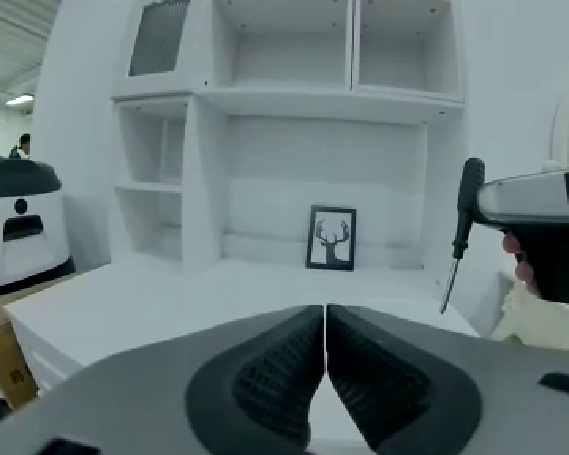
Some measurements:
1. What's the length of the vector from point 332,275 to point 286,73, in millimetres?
Straight line: 717 mm.
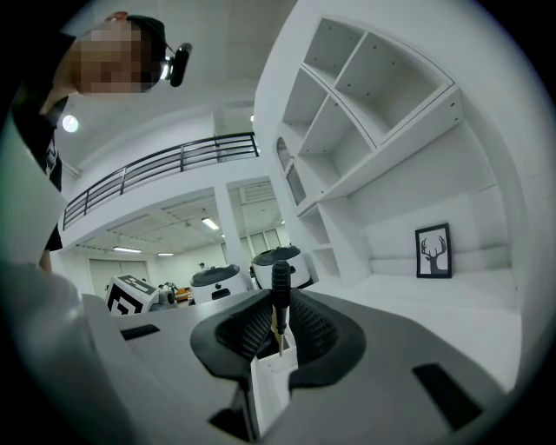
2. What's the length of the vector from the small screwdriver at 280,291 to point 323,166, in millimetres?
Straight line: 863 mm.
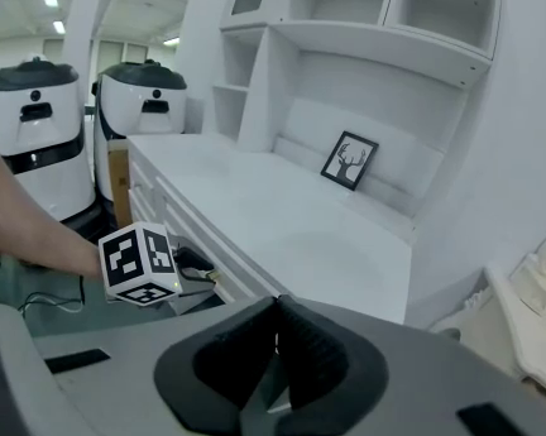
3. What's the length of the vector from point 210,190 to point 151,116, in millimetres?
Straight line: 959 mm.
